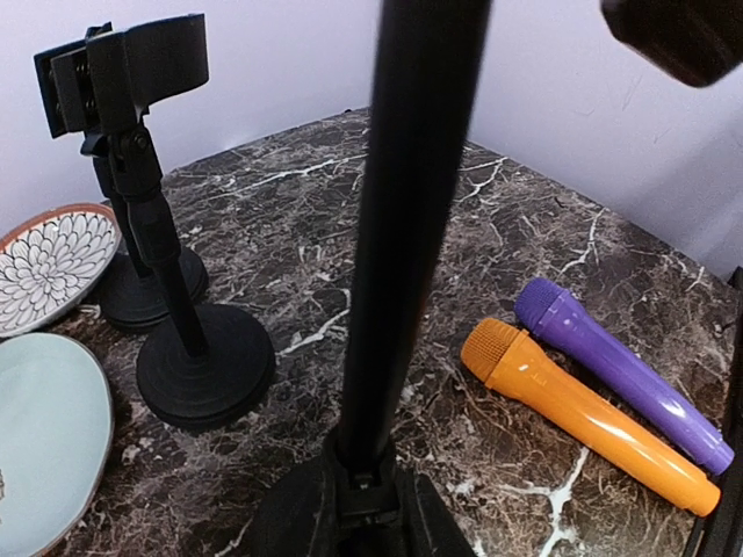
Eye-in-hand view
Question: Is the microphone at (506,360) to the left of the fingers?
Answer: no

Question: For a robot that picked up the stand at (207,362), which way would it carry it to reach the microphone at (506,360), left or right in the frame?
Answer: right

